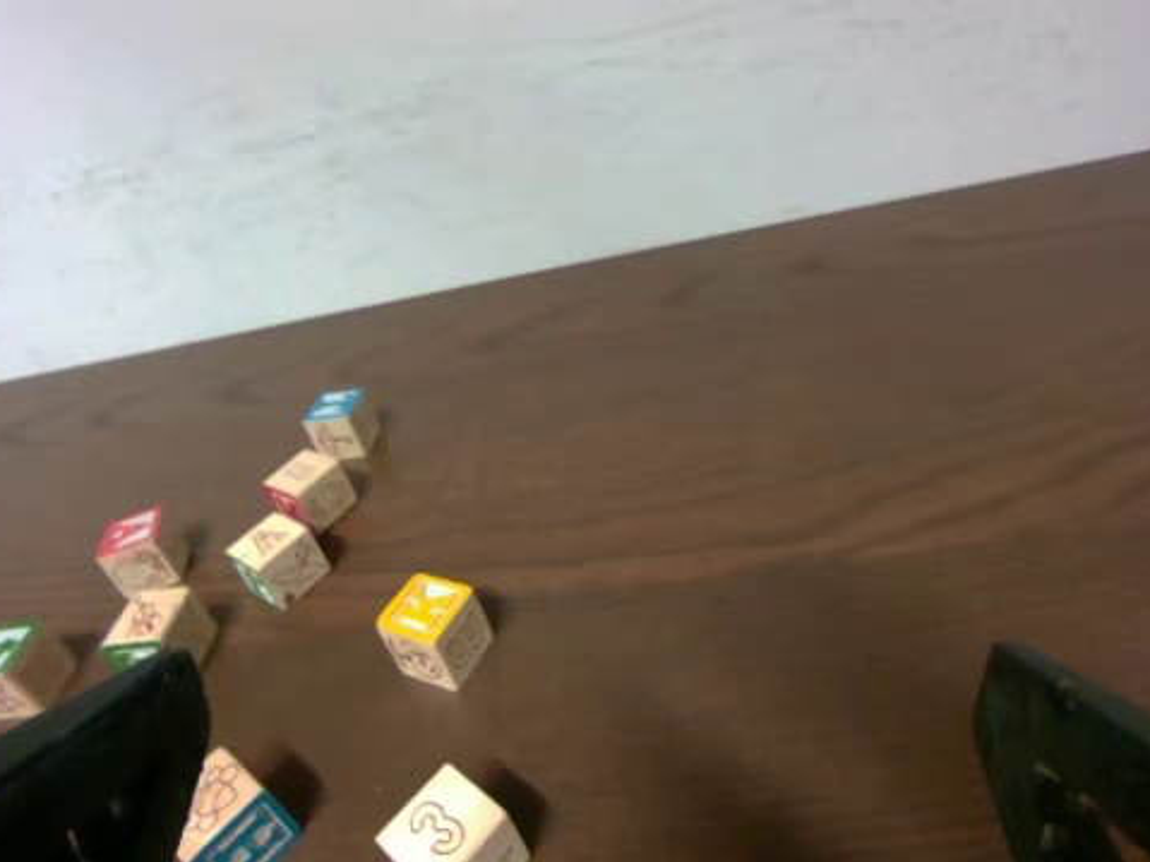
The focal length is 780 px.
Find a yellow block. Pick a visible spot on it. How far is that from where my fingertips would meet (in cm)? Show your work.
Where the fingertips would meet: pixel (574, 715), depth: about 9.5 cm
Yellow block: pixel (430, 599), depth: about 30.8 cm
Forward = object depth - fingertip depth = 30.8 - 9.5 = 21.3 cm
Right of the fingertips: about -5.7 cm
Down from the fingertips: about 3.2 cm
Distance = sqrt(forward^2 + right^2 + down^2) = sqrt(21.3^2 + (-5.7)^2 + 3.2^2) = 22.3 cm
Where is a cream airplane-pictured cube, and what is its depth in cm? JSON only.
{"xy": [10, 675], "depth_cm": 33.4}
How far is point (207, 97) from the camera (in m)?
0.536
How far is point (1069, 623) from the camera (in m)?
0.268
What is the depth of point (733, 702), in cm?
27.3
